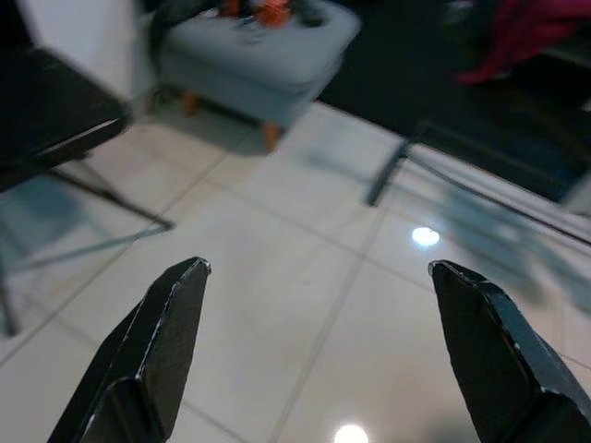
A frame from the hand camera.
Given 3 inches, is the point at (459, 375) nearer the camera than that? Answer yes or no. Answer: no
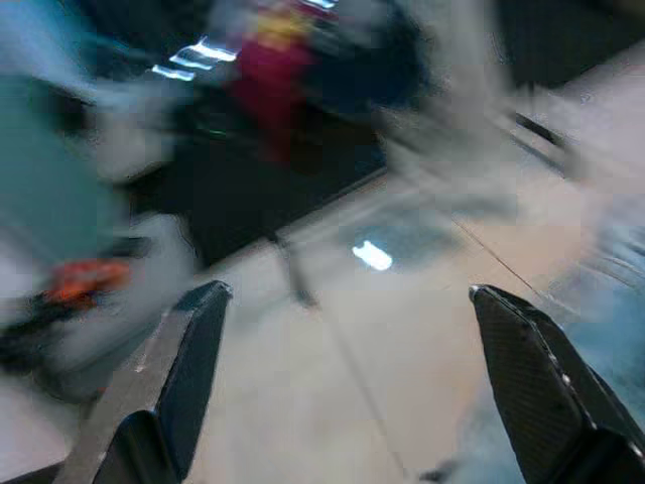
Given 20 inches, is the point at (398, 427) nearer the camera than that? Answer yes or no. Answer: no
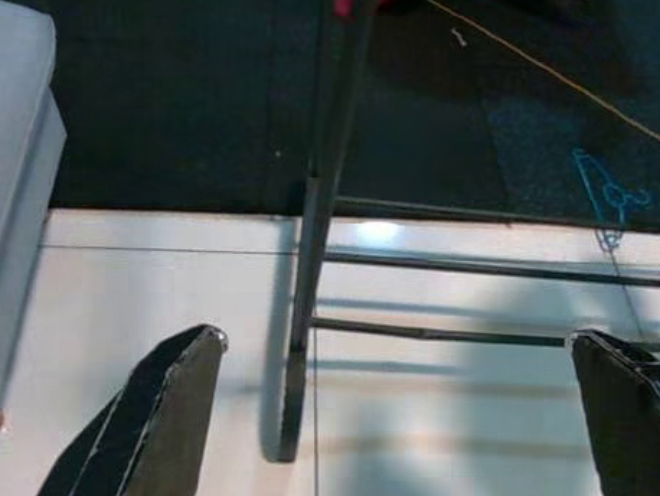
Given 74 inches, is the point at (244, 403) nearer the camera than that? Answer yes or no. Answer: yes
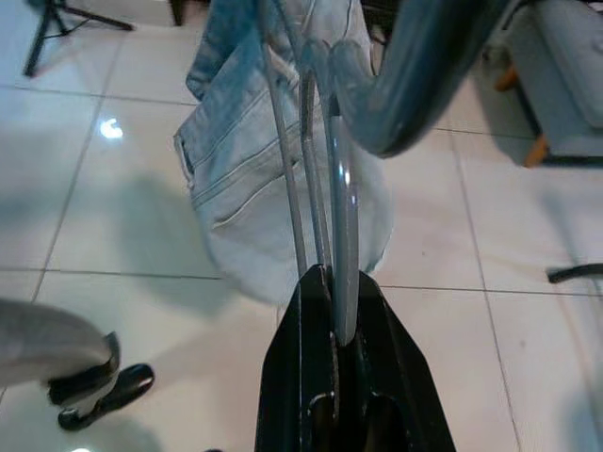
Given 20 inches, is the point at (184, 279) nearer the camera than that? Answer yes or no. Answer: no
